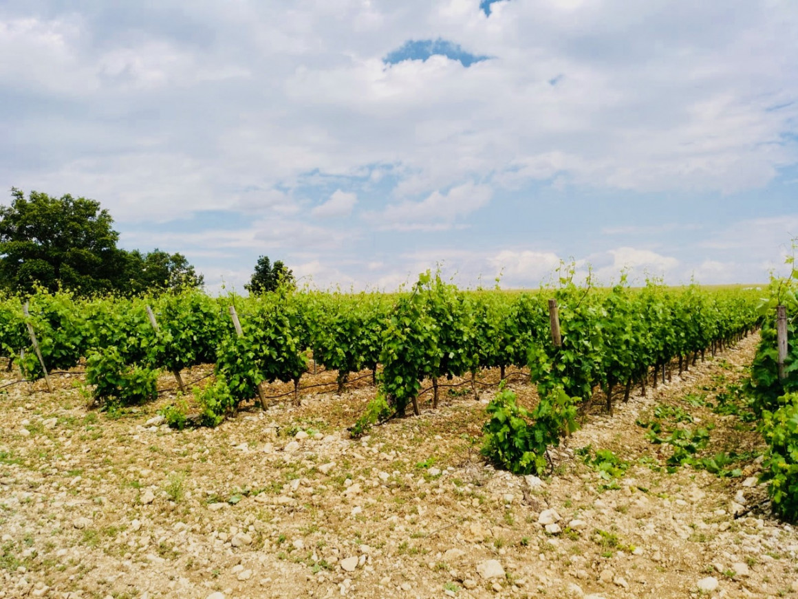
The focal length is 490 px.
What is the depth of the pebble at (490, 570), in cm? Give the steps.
Endpoints: (476, 569), (504, 569)
Actual size ≈ 22.8 cm
Apparent size = 504 − 476 = 28 px
Depth = focal length × actual size / apparent size = 490 × 22.8 / 28 = 399.0 cm
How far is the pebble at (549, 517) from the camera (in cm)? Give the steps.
Endpoints: (537, 523), (560, 516)
Actual size ≈ 23.4 cm
Apparent size = √((560 − 537)² + (523 − 516)²) = 24 px
Depth = focal length × actual size / apparent size = 490 × 23.4 / 24 = 477.8 cm
